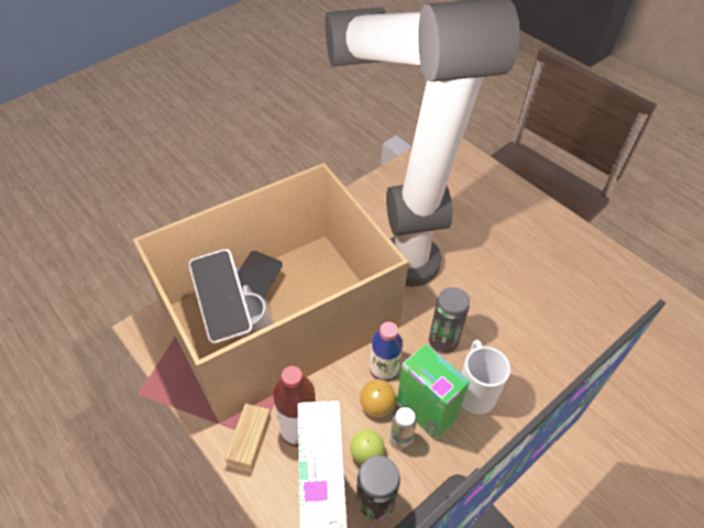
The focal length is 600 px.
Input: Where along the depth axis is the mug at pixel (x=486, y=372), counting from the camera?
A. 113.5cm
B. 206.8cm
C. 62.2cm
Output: A. 113.5cm
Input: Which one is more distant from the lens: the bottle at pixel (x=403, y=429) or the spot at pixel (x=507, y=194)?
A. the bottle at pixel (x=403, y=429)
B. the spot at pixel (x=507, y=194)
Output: B. the spot at pixel (x=507, y=194)
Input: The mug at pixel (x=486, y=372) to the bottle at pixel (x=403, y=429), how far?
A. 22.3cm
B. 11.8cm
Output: A. 22.3cm
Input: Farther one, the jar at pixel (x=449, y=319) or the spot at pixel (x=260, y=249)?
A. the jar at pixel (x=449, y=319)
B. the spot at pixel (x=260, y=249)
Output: B. the spot at pixel (x=260, y=249)
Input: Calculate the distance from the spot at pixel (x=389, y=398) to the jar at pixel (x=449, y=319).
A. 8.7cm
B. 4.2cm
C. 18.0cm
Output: C. 18.0cm
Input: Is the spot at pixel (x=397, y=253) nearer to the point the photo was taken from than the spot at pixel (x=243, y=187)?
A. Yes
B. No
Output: A. Yes
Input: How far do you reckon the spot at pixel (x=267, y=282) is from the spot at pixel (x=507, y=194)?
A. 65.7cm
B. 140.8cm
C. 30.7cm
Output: A. 65.7cm
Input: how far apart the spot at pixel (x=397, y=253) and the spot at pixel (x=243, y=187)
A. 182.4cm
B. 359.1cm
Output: A. 182.4cm
